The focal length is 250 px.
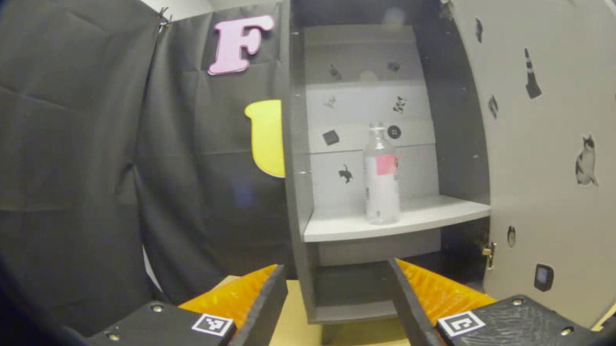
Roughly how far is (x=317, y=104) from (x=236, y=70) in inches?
19.58

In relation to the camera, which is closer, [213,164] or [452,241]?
[452,241]

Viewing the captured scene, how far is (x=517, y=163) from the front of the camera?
0.292m

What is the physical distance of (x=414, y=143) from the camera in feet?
2.242

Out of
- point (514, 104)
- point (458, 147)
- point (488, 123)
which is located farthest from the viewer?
point (458, 147)

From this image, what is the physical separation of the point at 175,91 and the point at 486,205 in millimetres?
1216

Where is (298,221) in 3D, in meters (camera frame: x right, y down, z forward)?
(-0.016, 0.089, 0.392)

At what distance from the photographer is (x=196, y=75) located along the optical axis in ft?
3.170

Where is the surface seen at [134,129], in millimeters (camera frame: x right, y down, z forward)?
(-792, -184, 912)

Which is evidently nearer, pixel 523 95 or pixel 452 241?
pixel 523 95

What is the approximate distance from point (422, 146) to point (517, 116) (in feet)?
1.333

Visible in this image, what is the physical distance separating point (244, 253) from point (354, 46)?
3.181 feet

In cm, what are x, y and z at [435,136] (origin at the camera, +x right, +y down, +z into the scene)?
(38.0, -11.5, 66.6)

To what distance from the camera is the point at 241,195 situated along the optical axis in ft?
3.071

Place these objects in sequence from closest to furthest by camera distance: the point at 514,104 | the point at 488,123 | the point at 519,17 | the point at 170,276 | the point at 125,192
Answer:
the point at 519,17, the point at 514,104, the point at 488,123, the point at 125,192, the point at 170,276

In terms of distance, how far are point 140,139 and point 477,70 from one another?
1.226m

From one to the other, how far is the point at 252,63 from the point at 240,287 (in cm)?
105.6

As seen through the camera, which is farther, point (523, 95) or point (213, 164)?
point (213, 164)

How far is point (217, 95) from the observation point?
3.133ft

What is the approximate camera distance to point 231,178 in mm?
938

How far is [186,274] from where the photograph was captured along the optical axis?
0.966 m

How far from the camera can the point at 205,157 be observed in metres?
0.942

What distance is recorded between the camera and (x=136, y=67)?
2.892 ft
